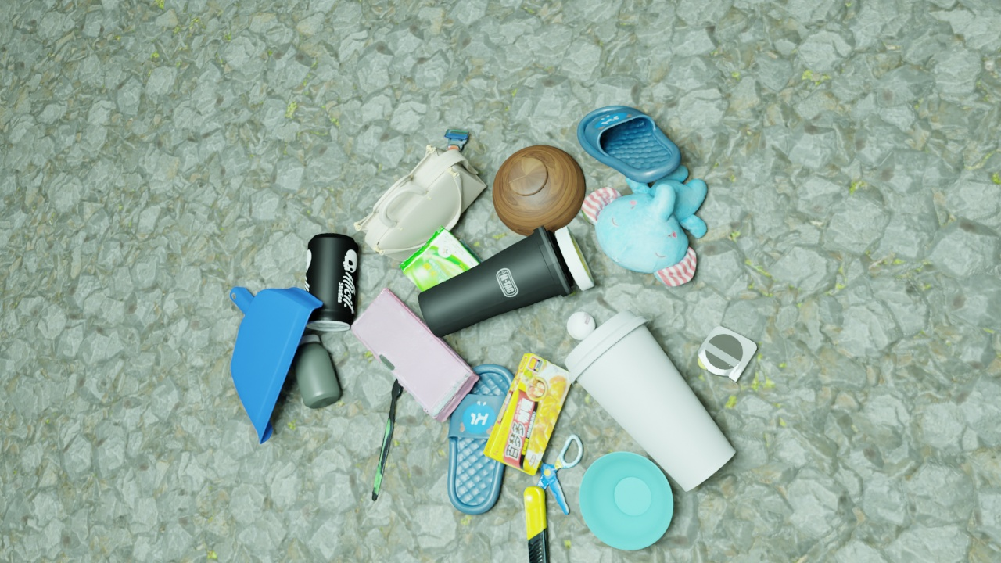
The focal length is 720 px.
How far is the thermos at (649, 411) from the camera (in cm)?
93.0
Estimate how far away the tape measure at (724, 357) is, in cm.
95.9
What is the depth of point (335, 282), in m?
1.111
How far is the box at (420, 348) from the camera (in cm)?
107.5
